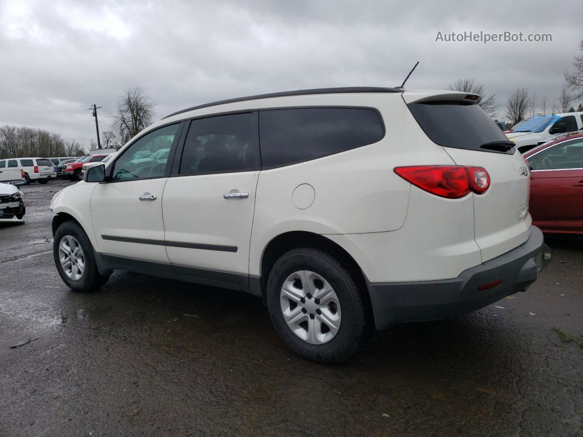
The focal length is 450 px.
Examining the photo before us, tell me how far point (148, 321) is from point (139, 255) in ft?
1.98

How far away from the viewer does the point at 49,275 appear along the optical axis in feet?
19.1

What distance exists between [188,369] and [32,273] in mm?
3911

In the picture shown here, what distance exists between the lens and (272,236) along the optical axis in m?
3.13

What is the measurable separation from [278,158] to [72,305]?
2812 millimetres

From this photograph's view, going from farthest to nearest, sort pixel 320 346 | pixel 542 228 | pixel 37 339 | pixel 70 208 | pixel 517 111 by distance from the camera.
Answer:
pixel 517 111
pixel 542 228
pixel 70 208
pixel 37 339
pixel 320 346

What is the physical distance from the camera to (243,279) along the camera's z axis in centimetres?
339

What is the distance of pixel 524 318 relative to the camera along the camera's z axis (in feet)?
12.4

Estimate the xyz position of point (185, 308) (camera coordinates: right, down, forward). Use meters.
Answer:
(-1.00, 0.86, 4.30)

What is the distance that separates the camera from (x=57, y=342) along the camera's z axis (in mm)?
3648

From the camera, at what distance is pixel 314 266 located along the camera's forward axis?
2.93 meters

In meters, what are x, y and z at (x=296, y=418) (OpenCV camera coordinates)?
(0.03, 1.11, 2.52)

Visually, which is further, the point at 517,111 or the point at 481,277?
the point at 517,111

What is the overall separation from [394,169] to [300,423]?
1.52 meters

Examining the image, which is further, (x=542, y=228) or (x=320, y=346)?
(x=542, y=228)

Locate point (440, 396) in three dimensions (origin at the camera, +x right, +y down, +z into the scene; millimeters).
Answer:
(879, 1051, 2680)

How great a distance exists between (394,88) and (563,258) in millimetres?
4042

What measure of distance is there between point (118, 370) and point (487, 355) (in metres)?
2.55

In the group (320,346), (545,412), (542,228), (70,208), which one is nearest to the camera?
(545,412)

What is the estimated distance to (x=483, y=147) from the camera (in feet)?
9.68

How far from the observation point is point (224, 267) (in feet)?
11.4

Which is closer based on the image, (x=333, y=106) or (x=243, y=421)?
(x=243, y=421)

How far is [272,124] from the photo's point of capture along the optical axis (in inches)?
132
